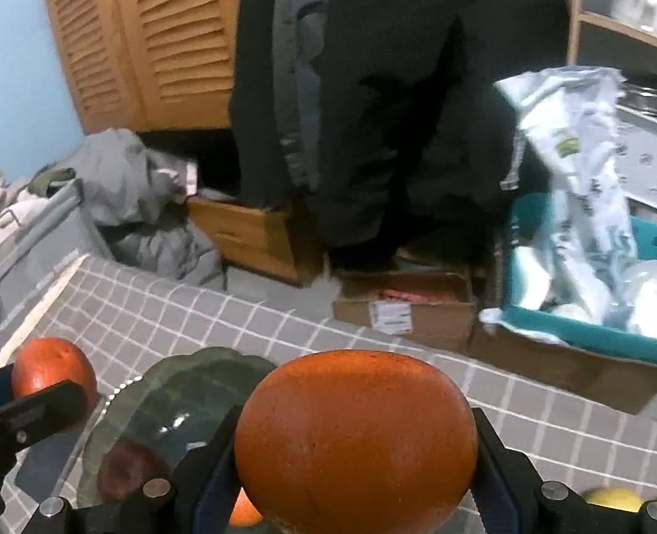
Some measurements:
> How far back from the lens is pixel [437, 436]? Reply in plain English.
Somewhere near 7.6 cm.
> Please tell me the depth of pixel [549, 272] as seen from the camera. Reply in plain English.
Somewhere near 48.4 cm.
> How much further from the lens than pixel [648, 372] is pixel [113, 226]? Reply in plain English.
About 41.7 cm.
